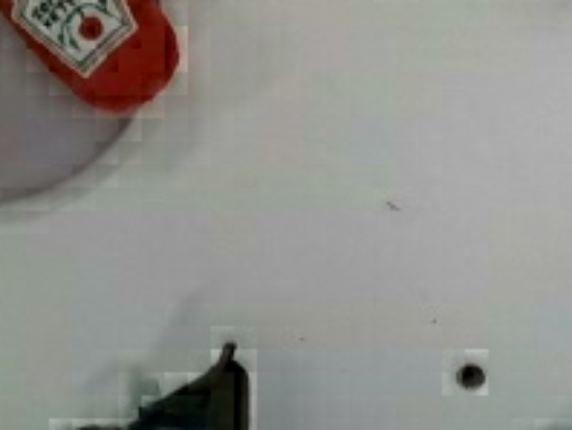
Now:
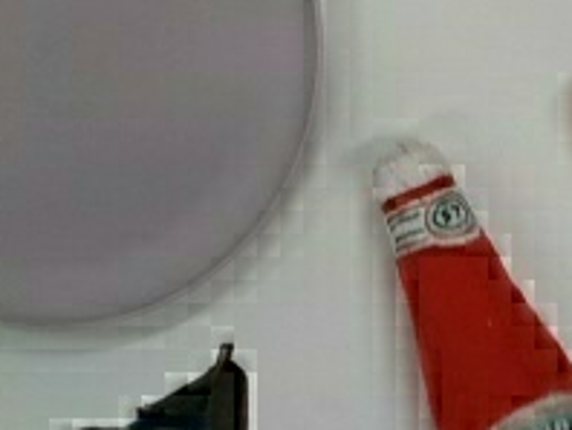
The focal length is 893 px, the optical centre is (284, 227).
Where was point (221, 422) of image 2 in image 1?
on the gripper
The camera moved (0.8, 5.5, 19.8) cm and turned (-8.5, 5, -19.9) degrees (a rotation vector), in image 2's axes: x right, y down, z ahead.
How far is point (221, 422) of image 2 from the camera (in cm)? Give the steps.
In image 1: it moves with the camera, so can't triangulate
Estimated depth ≈ 12.9 cm
